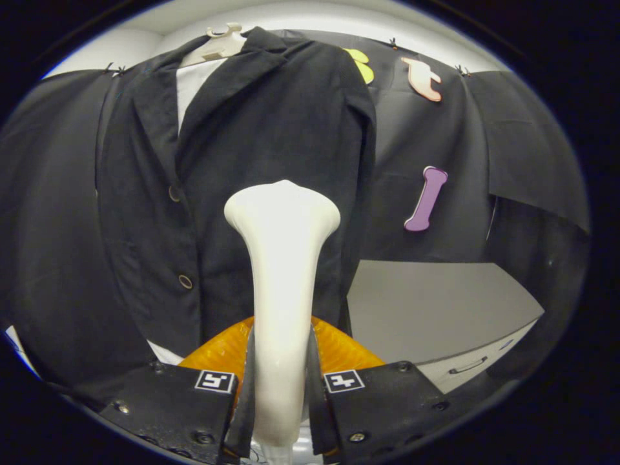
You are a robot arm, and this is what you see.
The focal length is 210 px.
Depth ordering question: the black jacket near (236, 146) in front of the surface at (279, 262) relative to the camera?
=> no
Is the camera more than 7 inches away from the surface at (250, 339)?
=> no
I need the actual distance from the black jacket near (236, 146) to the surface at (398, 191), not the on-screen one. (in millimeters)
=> Around 635 millimeters.
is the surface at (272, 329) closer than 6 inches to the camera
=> yes
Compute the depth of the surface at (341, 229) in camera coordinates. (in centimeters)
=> Maybe 23.5 centimeters.
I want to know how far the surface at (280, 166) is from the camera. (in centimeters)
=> The surface at (280, 166) sits about 20.6 centimeters away.
